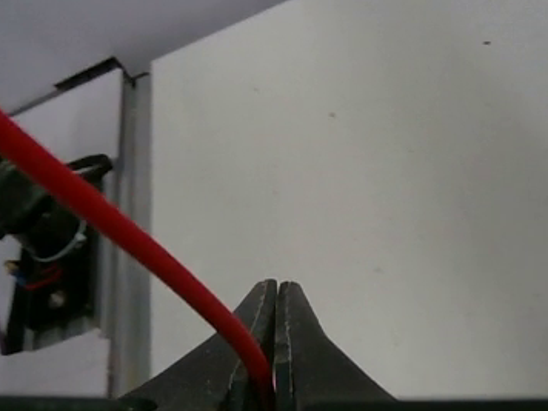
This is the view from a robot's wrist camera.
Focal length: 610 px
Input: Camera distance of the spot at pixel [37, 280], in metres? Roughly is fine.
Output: 0.61 metres
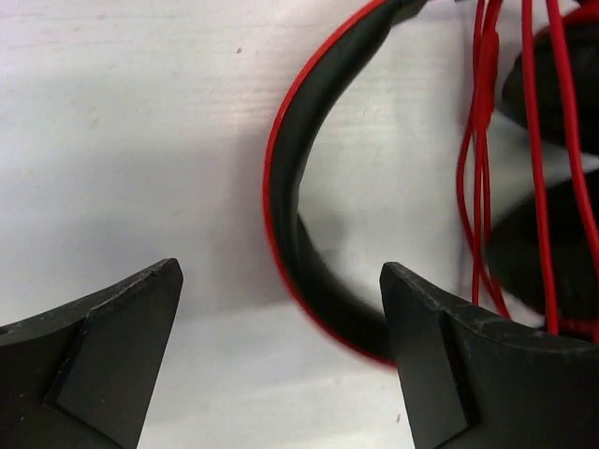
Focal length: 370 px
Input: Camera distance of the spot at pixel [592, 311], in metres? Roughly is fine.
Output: 0.14 metres
